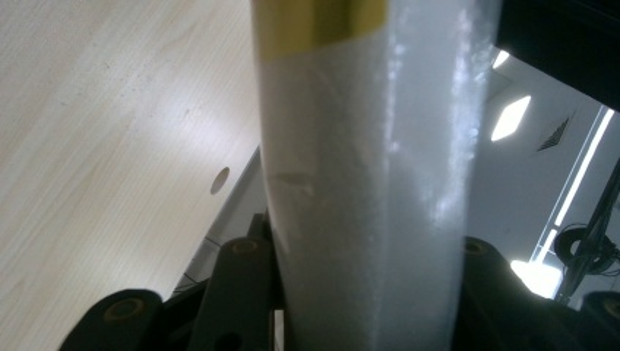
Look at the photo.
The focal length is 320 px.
Q: Work out how far pixel <571, 182> is from the camera's viewpoint.
A: 4.226 metres B: 0.807 metres C: 1.401 metres D: 2.433 metres
A: D
Q: Please identify which of pixel <468, 271> and pixel <21, 54> is nearest the camera.
A: pixel <21, 54> B: pixel <468, 271>
A: B
Q: dist the bag seen at <366, 168> to pixel <211, 72>?
A: 0.309 metres B: 0.148 metres
A: A
Q: From this vantage point, how far off is the bag seen at <366, 168>?
A: 0.056 metres B: 0.035 metres
A: A
Q: In the actual world, pixel <345, 304> is how far from pixel <524, 244>?
A: 3.012 metres B: 0.329 metres C: 0.688 metres D: 1.440 metres
A: A
Q: So how far away from us is pixel <211, 72> in this picture?
A: 0.662 metres B: 0.325 metres C: 2.746 metres D: 1.348 metres
A: B
